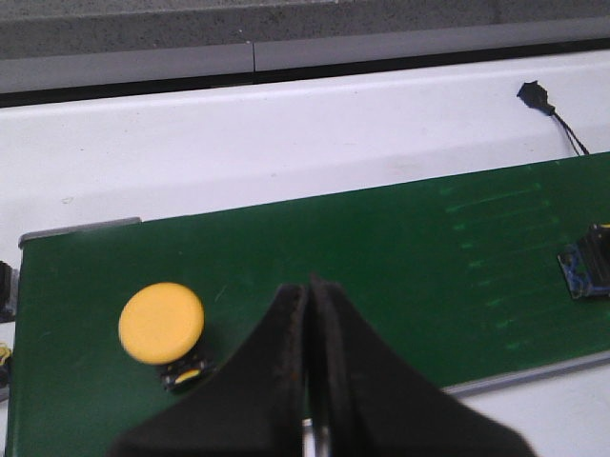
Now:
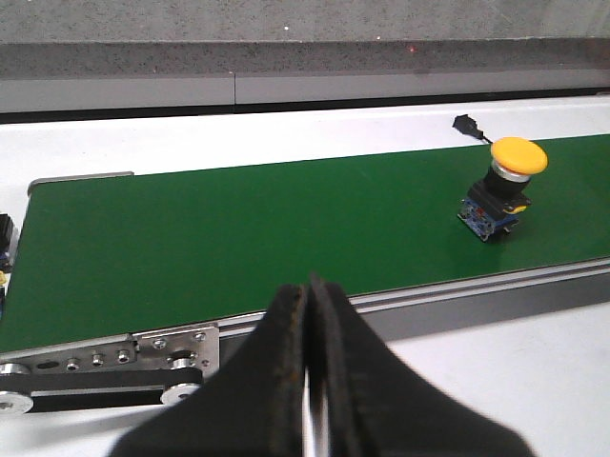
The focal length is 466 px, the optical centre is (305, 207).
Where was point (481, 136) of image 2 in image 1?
[552, 112]
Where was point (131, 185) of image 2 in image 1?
[137, 237]
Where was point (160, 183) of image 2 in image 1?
[171, 233]
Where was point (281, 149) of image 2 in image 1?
[310, 138]
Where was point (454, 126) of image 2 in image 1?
[518, 95]
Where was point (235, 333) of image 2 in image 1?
hidden
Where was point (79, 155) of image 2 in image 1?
[77, 154]
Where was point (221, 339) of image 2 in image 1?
hidden
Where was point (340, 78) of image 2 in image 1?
[383, 38]
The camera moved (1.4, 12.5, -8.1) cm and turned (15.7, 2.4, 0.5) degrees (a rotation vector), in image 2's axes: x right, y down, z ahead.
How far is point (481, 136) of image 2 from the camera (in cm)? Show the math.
Same point in image 1: (552, 112)
Lens distortion: small
Without the rotation = (552, 112) rotated by (-15.7, -2.4, -0.5) degrees = (523, 240)
Parallax in y = 240 − 136 = 104 px
Pixels from centre = 240 − 207 = 33 px
Depth = (focal length × move down − pixels from centre × move ahead) ÷ parallax = (466 × 12.5 − 33 × (-8.1)) ÷ 104 = (5825 − (-267.3)) ÷ 104 = 6092.3 ÷ 104 = 58.6 cm
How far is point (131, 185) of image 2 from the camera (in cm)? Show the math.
Same point in image 1: (137, 237)
Lens distortion: small
Without the rotation = (137, 237) rotated by (-15.7, -2.4, -0.5) degrees = (105, 374)
Parallax in y = 374 − 185 = 189 px
Pixels from centre = 374 − 207 = 167 px
Depth = (focal length × move down − pixels from centre × move ahead) ÷ parallax = (466 × 12.5 − 167 × (-8.1)) ÷ 189 = (5825 − (-1352.7)) ÷ 189 = 7177.7 ÷ 189 = 38.0 cm
